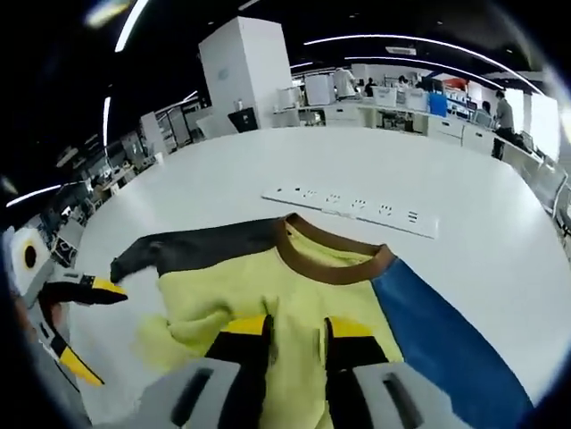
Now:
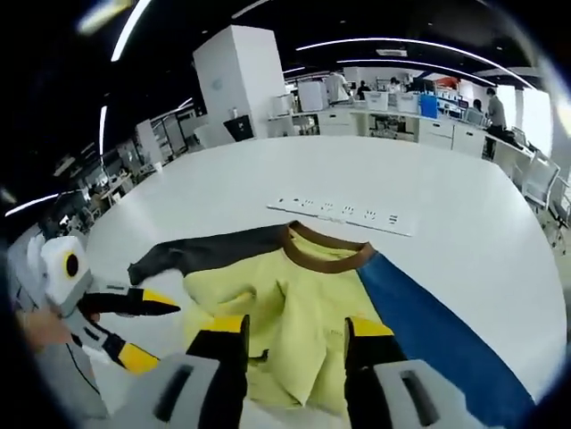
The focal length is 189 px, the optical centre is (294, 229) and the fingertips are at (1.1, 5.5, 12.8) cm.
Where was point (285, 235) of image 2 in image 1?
[281, 231]
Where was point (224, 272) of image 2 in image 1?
[203, 274]
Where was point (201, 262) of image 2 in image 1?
[181, 260]
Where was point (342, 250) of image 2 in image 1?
[352, 254]
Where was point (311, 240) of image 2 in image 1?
[313, 239]
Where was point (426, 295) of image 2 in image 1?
[454, 314]
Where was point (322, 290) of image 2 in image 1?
[324, 307]
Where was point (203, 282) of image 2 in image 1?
[179, 286]
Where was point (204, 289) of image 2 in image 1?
[179, 294]
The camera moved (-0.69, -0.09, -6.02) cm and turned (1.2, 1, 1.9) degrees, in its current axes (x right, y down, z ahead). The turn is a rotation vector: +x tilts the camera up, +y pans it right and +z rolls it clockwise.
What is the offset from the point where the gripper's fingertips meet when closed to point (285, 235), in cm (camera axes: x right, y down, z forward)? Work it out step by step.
Same point in image 1: (281, 231)
Lens distortion: small
Corrected for the turn = (281, 231) rotated by (-1.2, -1, -1.9) degrees = (278, 235)
Disparity in x = 278 - 285 = -7 px, too small to triangulate
Depth ≈ 30.0 cm
Right of the camera = (x - centre x) · depth / focal length = (285 - 294) · 30.0 / 189 = -1.4 cm
Down from the camera = (y - centre y) · depth / focal length = (235 - 229) · 30.0 / 189 = 1.0 cm
Offset = (right, down, depth) - fingertips = (-1.4, 1.0, 30.0) - (1.1, 5.5, 12.8) = (-2.5, -4.5, 17.2) cm
Between the fingers? no
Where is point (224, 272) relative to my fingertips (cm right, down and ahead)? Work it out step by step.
Same point in image 1: (203, 274)
Lens distortion: too large to triangulate
Depth ≈ 27.2 cm
Right of the camera ≈ -10.8 cm
Down from the camera ≈ 6.6 cm
Offset = (right, down, depth) - fingertips = (-10.8, 6.6, 27.2) - (1.1, 5.5, 12.8) = (-11.9, 1.1, 14.4) cm
Between the fingers? no
